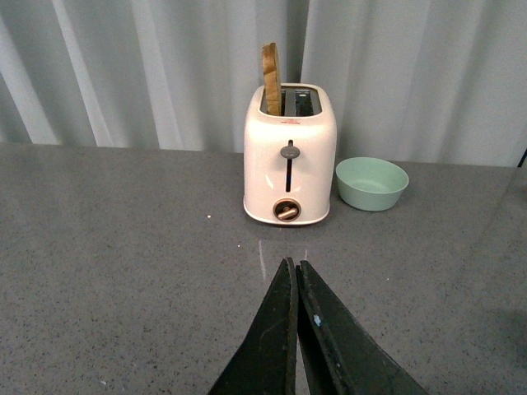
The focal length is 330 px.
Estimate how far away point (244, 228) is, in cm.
50.6
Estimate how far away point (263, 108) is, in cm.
47.9
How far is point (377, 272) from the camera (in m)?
0.429
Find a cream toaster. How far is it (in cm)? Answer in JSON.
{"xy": [290, 148], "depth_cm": 40.1}
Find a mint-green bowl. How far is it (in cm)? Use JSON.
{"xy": [372, 183], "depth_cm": 61.0}
